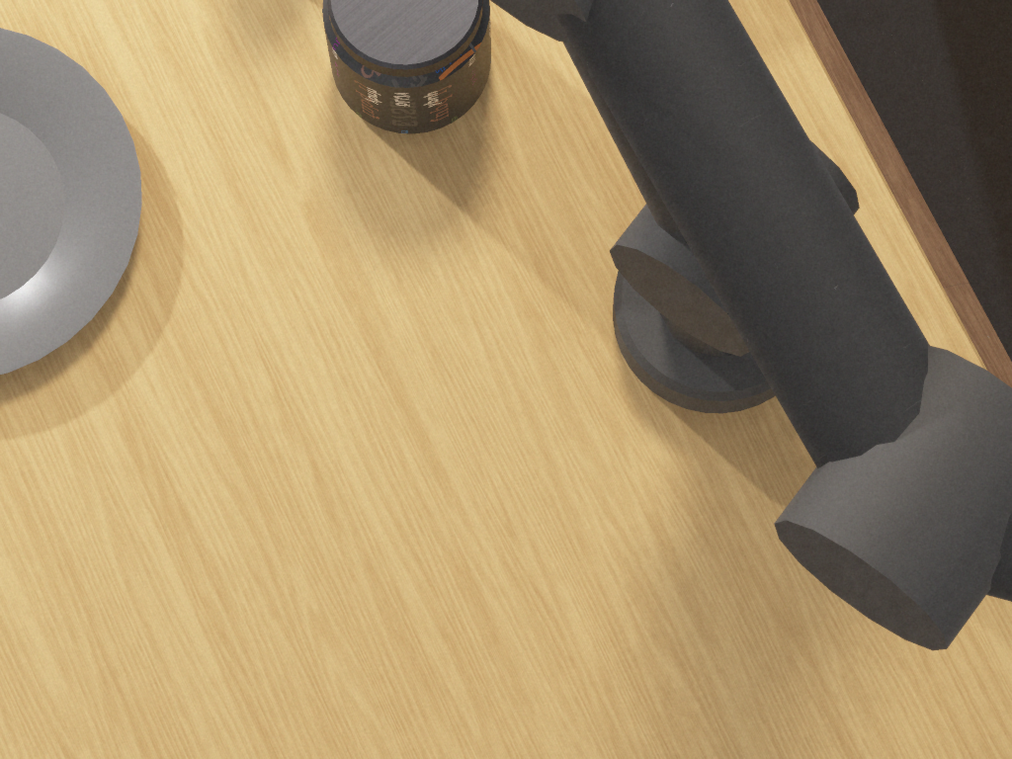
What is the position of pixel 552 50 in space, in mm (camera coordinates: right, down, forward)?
(26, -183, 1686)

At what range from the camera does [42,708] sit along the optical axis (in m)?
1.596

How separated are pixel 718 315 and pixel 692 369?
14.4cm

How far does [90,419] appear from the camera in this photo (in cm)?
163.5

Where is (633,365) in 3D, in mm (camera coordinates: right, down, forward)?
(68, -8, 1622)

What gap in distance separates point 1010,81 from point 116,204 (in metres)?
0.784

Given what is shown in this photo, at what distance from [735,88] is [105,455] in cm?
53.9

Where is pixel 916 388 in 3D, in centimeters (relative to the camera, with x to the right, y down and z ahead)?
(16.4, 0.4, 120.8)

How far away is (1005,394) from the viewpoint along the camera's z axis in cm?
120.1

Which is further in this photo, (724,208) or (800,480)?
(800,480)

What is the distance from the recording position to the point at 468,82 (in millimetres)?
1631

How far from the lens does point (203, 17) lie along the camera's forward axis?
1.692 metres

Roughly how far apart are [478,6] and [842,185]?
0.768ft

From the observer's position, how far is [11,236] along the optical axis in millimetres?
1657

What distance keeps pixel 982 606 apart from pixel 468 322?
1.032ft

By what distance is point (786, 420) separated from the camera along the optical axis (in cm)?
163.3

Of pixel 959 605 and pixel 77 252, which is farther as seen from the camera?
pixel 77 252

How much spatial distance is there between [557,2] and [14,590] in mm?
543

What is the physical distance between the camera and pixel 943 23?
226.4cm

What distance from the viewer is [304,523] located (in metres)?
1.620
